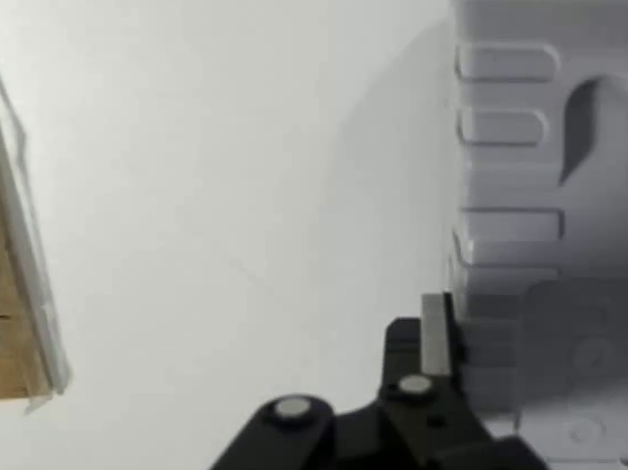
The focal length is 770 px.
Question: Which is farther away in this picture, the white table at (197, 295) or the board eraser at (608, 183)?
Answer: The white table, by depth.

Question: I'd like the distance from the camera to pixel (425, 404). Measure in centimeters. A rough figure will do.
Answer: 12 cm.

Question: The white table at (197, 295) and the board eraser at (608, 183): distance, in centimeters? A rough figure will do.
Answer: It's about 12 cm.

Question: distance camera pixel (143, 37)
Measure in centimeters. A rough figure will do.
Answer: Depth: 19 cm.

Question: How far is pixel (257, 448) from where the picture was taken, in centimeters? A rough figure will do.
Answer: Pixel (257, 448) sits about 11 cm away.

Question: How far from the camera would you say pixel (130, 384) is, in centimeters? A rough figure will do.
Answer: Close to 23 cm.

